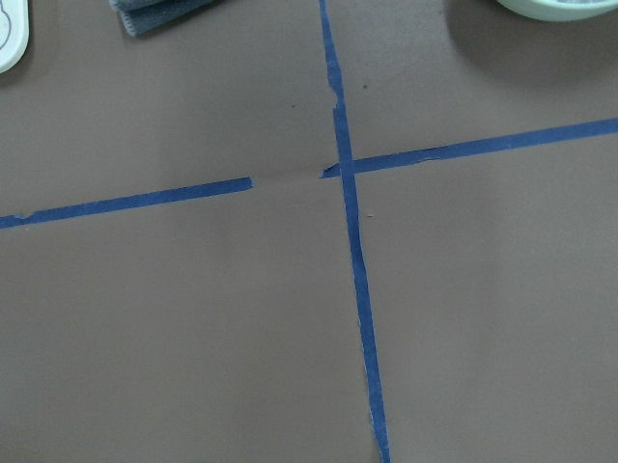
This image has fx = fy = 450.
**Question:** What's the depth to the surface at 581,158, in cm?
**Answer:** approx. 30.4 cm

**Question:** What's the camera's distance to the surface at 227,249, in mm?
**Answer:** approx. 339 mm

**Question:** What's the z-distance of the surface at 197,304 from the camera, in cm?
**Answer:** approx. 34.1 cm

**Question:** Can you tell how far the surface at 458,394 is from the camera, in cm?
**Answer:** approx. 31.1 cm

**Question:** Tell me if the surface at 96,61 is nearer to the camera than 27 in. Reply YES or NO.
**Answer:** YES

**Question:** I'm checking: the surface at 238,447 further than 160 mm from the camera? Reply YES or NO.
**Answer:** YES

